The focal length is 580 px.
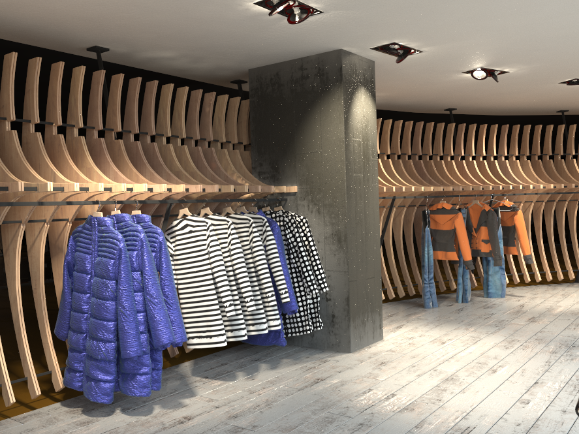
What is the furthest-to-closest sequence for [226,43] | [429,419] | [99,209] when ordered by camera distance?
[226,43] > [99,209] > [429,419]

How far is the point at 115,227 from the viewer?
3.99 m

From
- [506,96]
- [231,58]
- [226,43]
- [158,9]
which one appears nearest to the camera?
[158,9]

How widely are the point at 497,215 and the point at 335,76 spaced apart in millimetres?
3872

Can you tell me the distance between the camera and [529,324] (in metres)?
6.26

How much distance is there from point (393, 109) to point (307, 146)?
12.2 ft

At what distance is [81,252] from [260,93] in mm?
2637

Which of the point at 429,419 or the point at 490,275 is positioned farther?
the point at 490,275

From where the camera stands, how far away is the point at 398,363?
492 centimetres

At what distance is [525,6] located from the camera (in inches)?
168

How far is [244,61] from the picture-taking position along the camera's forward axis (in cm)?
560

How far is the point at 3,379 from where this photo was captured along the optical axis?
391 centimetres

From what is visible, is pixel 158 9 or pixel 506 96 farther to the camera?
pixel 506 96

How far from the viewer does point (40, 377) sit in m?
4.88

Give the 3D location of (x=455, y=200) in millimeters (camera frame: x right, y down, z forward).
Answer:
(2449, -241, 8527)

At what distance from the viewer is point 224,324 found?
4635 millimetres

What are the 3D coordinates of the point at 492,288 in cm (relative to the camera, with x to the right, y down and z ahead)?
(282, 100, 806)

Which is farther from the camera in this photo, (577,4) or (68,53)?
(68,53)

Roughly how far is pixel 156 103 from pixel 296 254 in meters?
4.18

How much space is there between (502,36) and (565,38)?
2.04 ft

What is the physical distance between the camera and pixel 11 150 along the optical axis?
411cm

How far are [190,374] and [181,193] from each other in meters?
1.51

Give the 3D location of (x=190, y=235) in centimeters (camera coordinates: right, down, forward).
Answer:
(-77, 14, 449)
